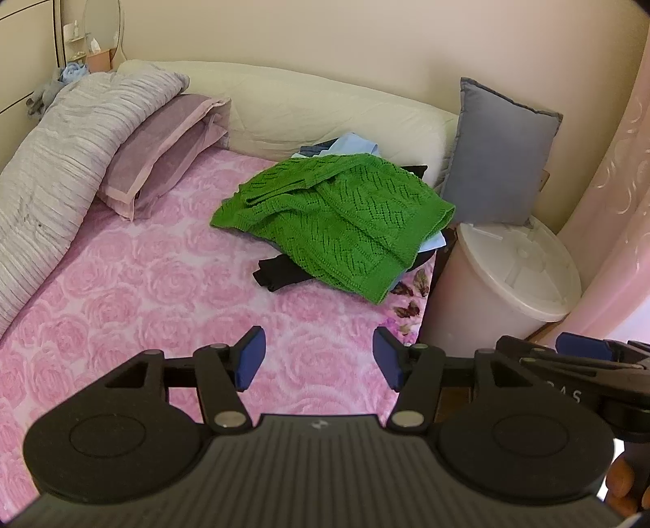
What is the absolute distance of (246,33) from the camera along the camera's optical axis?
2.904 feet

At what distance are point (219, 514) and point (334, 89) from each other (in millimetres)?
974

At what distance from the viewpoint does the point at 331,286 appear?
64.5 cm

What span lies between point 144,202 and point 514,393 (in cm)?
88.1

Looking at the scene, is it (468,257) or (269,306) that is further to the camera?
(468,257)

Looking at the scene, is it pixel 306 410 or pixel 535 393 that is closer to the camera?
pixel 535 393

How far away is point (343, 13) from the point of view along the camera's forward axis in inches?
29.77

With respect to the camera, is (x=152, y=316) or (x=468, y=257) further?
(x=468, y=257)

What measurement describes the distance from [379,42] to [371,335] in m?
0.89

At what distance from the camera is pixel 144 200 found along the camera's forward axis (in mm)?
734

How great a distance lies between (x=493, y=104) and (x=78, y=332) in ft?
3.75

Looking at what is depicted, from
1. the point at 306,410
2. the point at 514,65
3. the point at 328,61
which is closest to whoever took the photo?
the point at 306,410

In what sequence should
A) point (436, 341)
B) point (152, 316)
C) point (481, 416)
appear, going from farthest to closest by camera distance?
point (436, 341)
point (152, 316)
point (481, 416)

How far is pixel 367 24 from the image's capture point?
0.76m

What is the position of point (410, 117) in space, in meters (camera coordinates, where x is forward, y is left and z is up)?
(0.780, -0.262, 0.416)

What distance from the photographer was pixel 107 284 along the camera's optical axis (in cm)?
58.6

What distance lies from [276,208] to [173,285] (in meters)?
0.28

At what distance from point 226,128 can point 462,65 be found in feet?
2.67

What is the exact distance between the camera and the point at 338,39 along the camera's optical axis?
0.82 meters

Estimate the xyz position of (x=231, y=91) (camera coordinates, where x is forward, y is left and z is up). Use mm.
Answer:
(868, 290, 566)

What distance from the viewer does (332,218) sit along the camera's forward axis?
0.63 m

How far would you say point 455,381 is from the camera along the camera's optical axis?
0.09 meters

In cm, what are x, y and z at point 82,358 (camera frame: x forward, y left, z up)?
(46.2, 48.5, -19.6)
